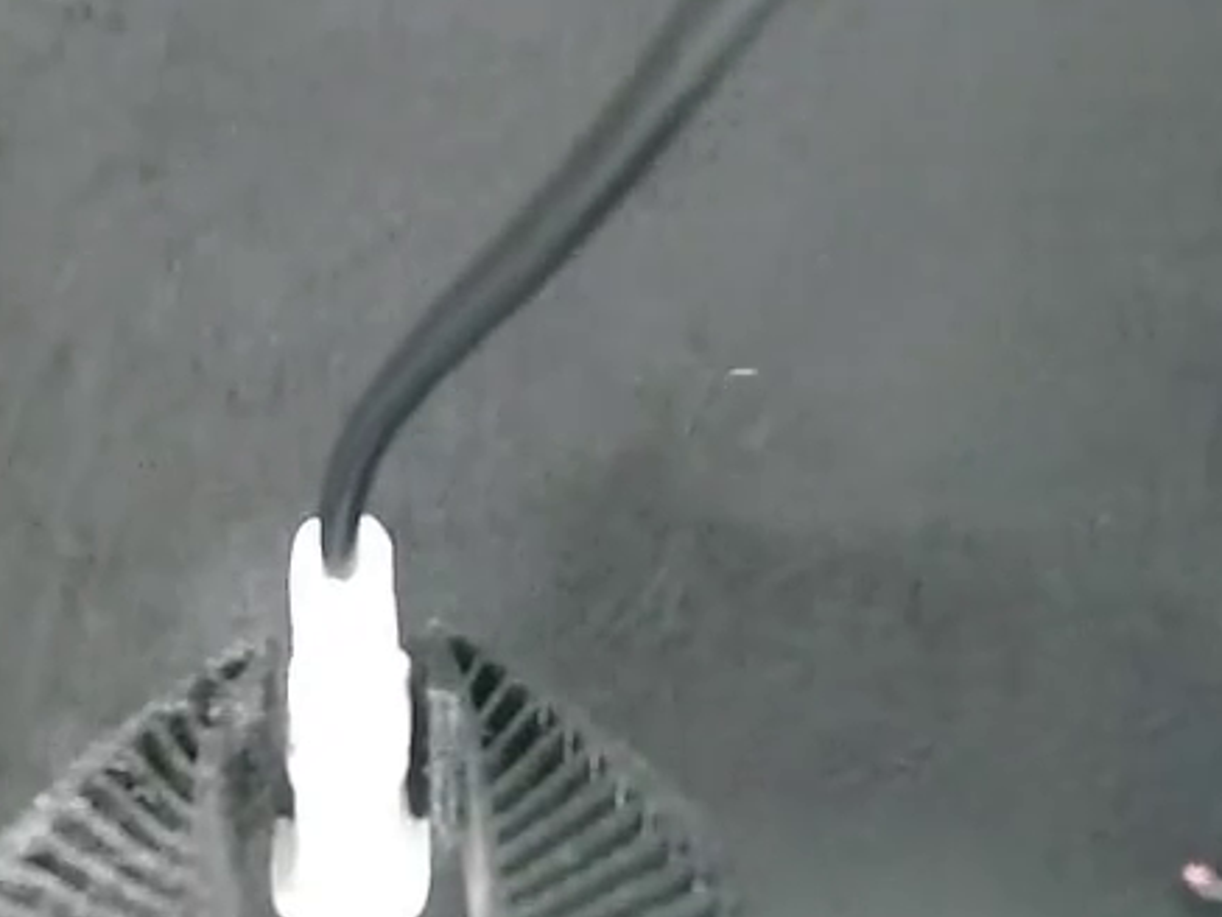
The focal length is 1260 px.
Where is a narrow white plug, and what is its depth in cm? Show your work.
Position in the image: (348, 750)
Edges: (286, 724), (412, 724)
Apparent span = 412 − 286 = 126 px
Physical span ≈ 1.2 cm
Distance = focal length × physical span / apparent span = 1260 × 1.2 / 126 = 12.0 cm
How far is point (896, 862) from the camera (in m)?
0.17
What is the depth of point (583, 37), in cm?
16.7
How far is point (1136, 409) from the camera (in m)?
0.17
